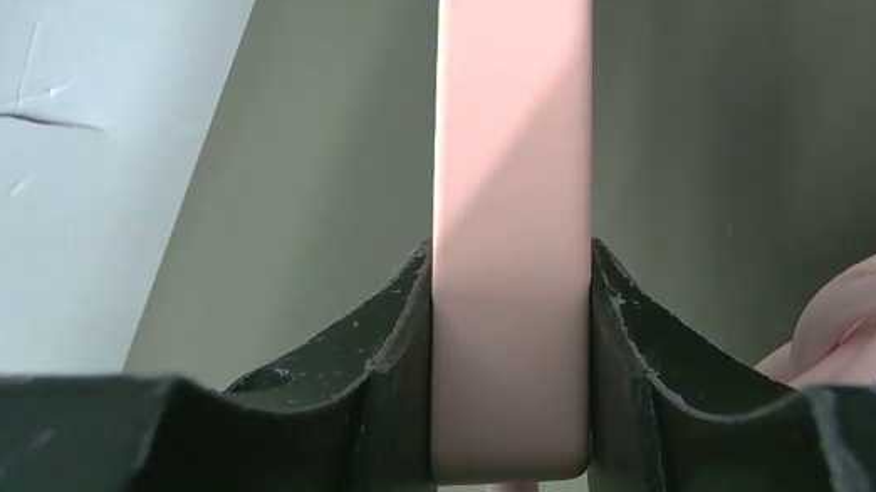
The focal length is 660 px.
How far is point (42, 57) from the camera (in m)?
0.403
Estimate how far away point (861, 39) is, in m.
0.146
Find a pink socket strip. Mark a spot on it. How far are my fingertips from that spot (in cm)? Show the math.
Where the fingertips would meet: at (517, 251), depth ≈ 14.9 cm
Pink socket strip: at (512, 56), depth ≈ 11.2 cm
Forward = object depth − fingertip depth = 11.2 − 14.9 = -3.7 cm
Right of the fingertips ≈ 0.0 cm
Down from the fingertips ≈ -3.8 cm
Distance = √(forward² + right² + down²) = √((-3.7)² + 0.0² + (-3.8)²) = 5.3 cm
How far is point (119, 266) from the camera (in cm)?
50.8
